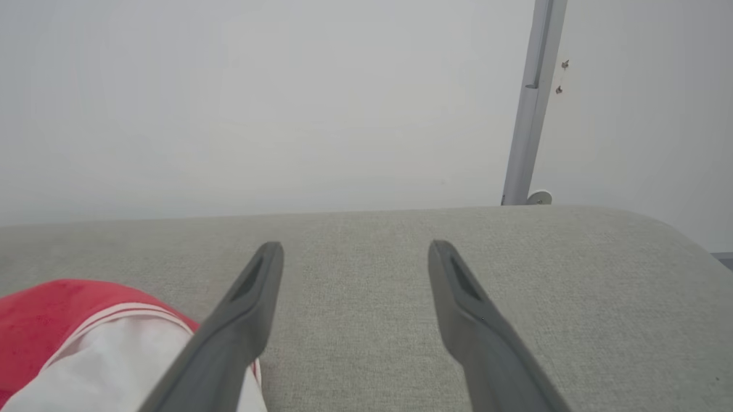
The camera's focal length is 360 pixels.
I want to know how far the grey pole located at (537, 74) is from the camera.
22.4 inches
I want to know how far the spot at pixel (65, 213) is from the camera.
24.1 inches
I want to know how far the pale wall located at (173, 74) is from the camera.
19.6 inches
I want to know how far the spot at pixel (385, 145) is from the camera.
22.6 inches
